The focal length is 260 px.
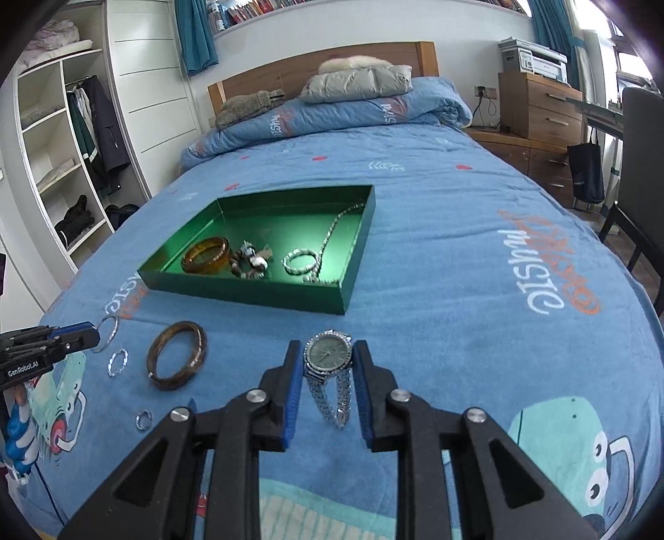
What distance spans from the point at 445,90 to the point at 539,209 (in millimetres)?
1067

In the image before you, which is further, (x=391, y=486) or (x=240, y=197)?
(x=240, y=197)

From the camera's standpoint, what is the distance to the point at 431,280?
0.233 meters

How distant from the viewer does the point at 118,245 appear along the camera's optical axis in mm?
537

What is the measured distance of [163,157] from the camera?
1308 mm

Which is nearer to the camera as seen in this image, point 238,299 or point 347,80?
point 238,299

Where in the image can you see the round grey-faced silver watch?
(328, 357)

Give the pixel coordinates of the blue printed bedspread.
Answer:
(457, 291)

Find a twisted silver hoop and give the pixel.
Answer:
(117, 362)

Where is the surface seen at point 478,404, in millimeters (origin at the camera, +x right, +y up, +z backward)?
(101, -84, -134)

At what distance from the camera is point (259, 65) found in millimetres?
1233

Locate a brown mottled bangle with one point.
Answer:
(177,362)

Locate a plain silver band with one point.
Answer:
[143, 420]

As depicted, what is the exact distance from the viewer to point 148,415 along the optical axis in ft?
0.536

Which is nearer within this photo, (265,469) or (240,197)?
(265,469)

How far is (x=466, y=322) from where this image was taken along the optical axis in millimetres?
187

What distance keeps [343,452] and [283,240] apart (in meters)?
0.266

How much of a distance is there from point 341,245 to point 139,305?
29.5 centimetres

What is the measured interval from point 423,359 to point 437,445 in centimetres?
12.7

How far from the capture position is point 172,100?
124.7cm

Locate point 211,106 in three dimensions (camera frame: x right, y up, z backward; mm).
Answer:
(-909, 1338, -1480)

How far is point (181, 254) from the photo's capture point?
0.365 m
